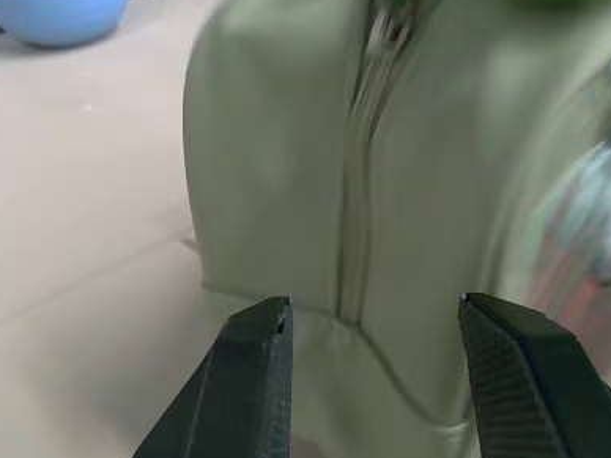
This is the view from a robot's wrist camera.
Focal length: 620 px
10 cm — is the spot at 73,433 closer than that to the camera? (yes/no) no
What's the straight distance from the spot at 73,433 over to the spot at 265,158? Reply in plain English. Somewhere around 14.6 cm.
Tell me the distance from the camera to the spot at 353,332. Reply in plain English. I'd estimate 16.4 cm.
please estimate depth for the spot at 490,128
Reply in plain English. I'd estimate 12.0 cm.
how far away is the spot at 265,158 from the camera in this shot
Reply in plain English. Around 15.5 cm.
distance from camera to the spot at 591,398? Reply in plain English. Approximately 6.7 cm.
Tell me the distance between the spot at 591,398 and the spot at 490,128. Reply in plain English. Somewhere around 6.5 cm.
